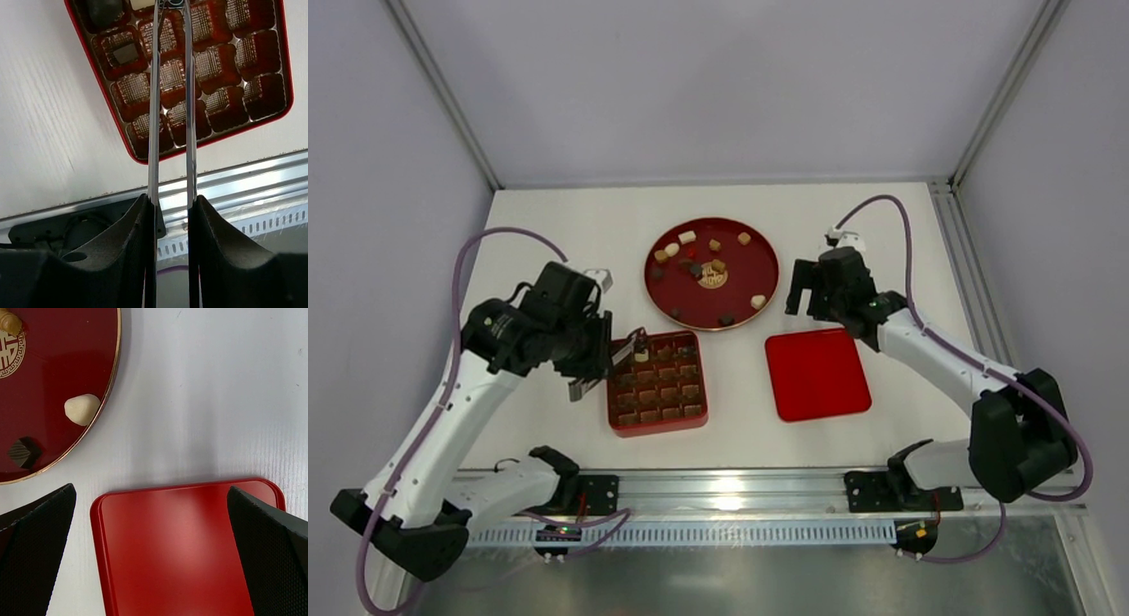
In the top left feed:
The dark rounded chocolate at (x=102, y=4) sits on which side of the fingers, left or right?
Left.
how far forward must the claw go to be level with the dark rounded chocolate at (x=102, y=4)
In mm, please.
199 mm.
